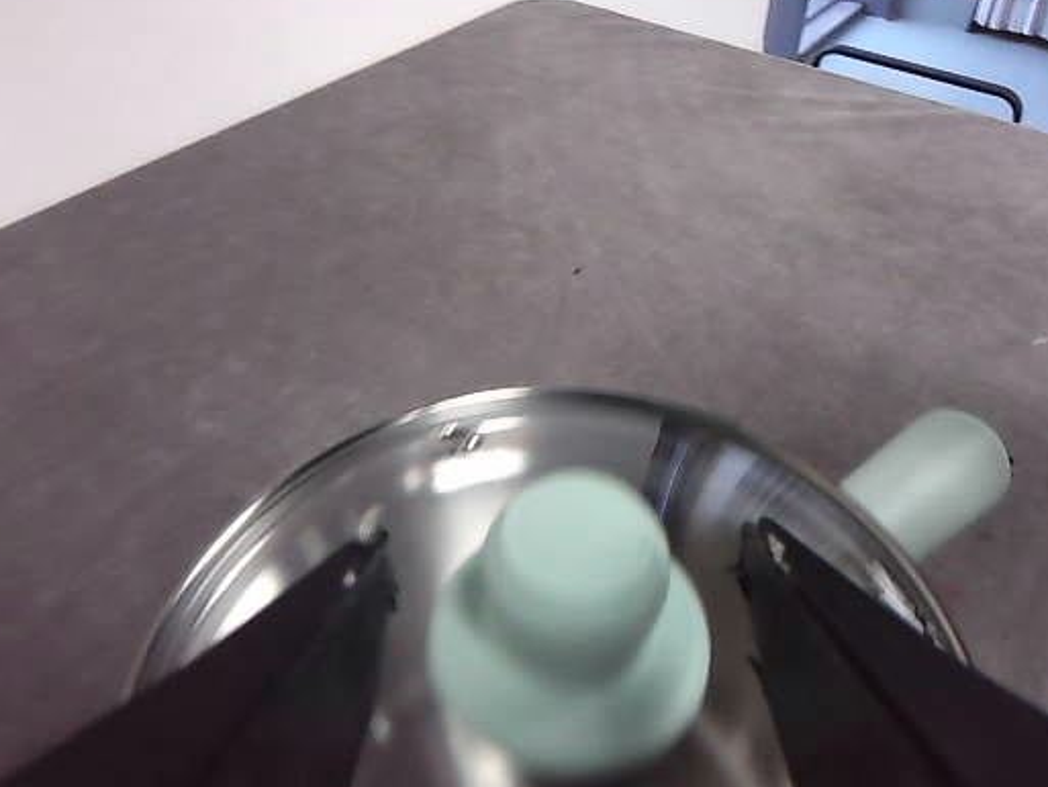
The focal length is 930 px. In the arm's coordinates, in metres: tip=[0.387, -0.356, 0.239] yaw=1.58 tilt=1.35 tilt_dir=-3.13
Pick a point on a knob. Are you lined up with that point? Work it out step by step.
Knob: at (577, 626)
Going straight down, the gripper lands at: (573, 625)
Gap right in the picture ≈ 0.001 m
Gap up in the picture ≈ 0.000 m
Picture right, in the arm's axes = (cos(yaw), sin(yaw)) = (cos(1.58), sin(1.58)) = (-0.009, 1.000)
Picture up, in the arm's axes = (-sin(yaw), cos(yaw)) = (-1.000, -0.009)
Move = gap right * picture right + gap up * picture up = 0.001 * (-0.009, 1.000) + 0.000 * (-1.000, -0.009) = (0.000, 0.001) m
New position = tip + move = (0.387, -0.356) + (0.000, 0.001) = (0.387, -0.355) m
Distance to move = sqrt(0.000^2 + 0.001^2) = 0.001 m
Lined up (within 0.02 m)? 0.001 < 0.02, so yes
